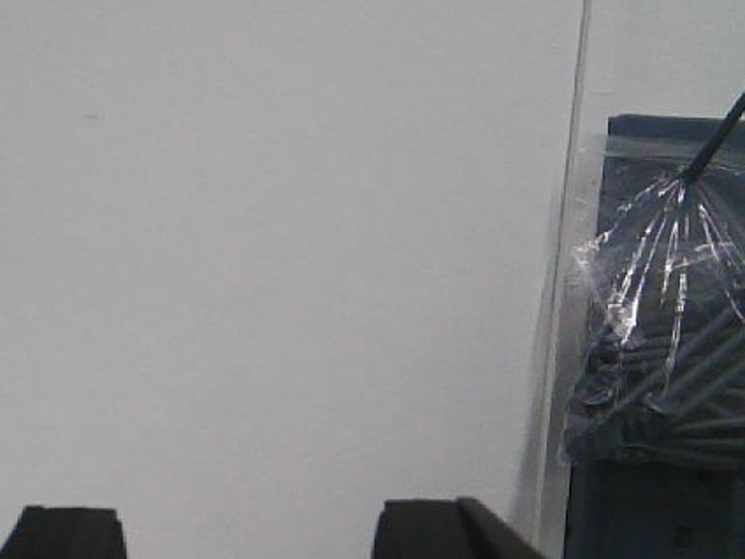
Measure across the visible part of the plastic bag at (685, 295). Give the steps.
Actual size: about 22.5 cm
Endpoints: (671, 463), (696, 179)
Size in pixels = sqrt((696 - 671)^2 + (463 - 179)^2) = 285 px
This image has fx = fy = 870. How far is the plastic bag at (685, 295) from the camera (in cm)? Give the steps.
Depth = focal length * actual size / size in pixels = 870 * 22.5 / 285 = 68.7 cm
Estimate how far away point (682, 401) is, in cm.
66.7
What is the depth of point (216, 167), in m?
0.727
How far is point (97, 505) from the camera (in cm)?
76.3
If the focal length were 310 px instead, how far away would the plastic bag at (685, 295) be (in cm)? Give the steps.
Depth = focal length * actual size / size in pixels = 310 * 22.5 / 285 = 24.5 cm
